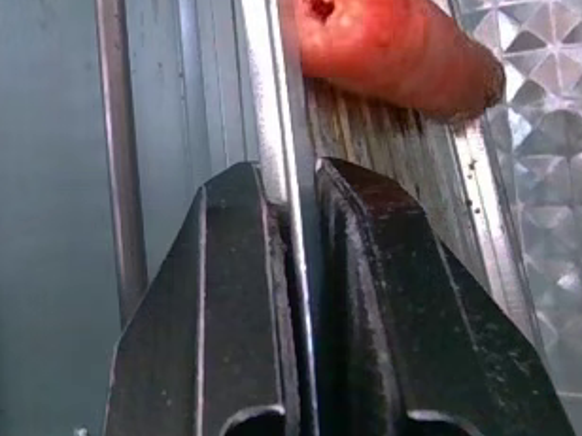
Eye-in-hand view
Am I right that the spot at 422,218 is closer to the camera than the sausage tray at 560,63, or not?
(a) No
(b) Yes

b

